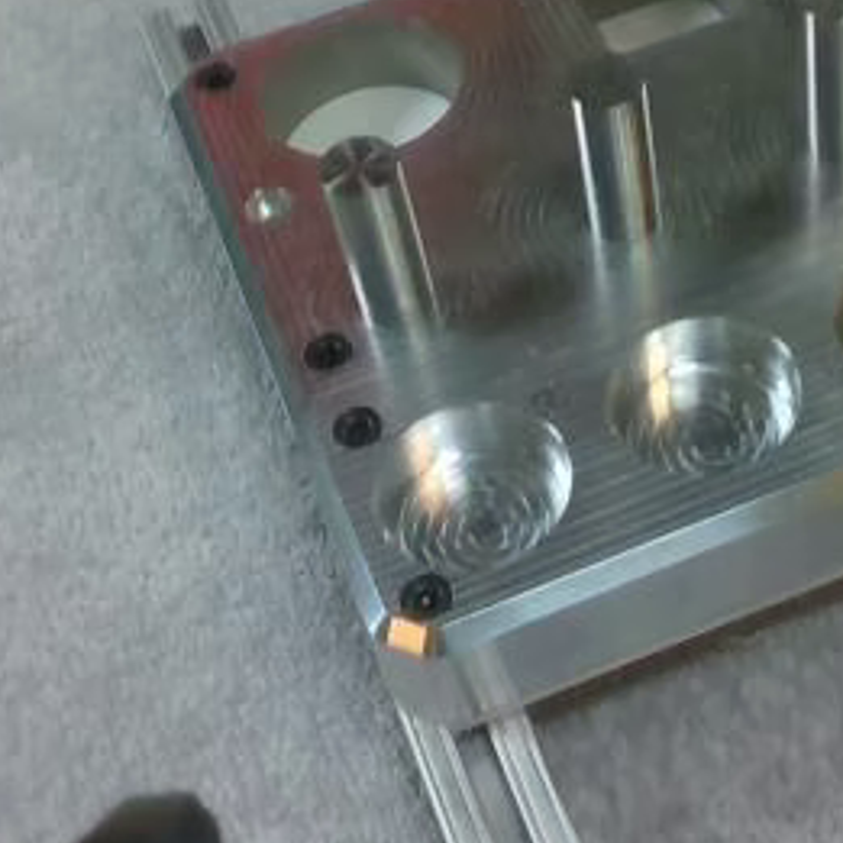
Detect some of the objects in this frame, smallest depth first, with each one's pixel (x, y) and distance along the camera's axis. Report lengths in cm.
silver metal cylinder: [363, 182]; 39.8 cm
silver metal cylinder: [608, 98]; 40.9 cm

